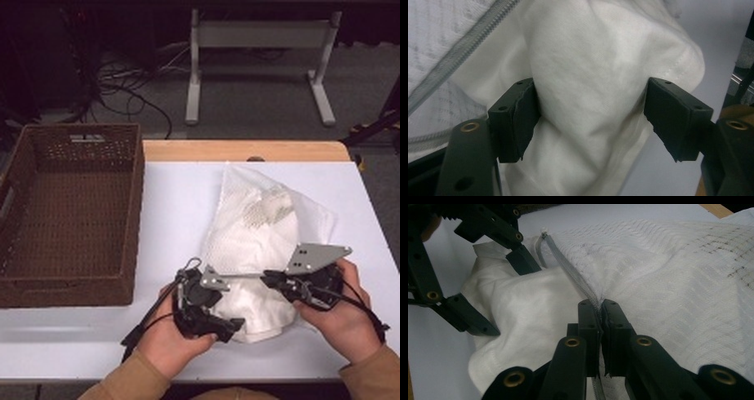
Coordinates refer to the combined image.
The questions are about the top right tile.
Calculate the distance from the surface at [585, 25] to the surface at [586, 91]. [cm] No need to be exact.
roughly 3 cm
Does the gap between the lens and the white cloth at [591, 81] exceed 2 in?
yes
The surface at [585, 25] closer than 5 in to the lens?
yes
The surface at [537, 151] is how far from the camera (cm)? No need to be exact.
9 cm, roughly.
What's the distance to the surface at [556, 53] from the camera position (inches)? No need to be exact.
Depth: 3 in.
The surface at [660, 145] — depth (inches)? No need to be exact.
The depth is 5 in.
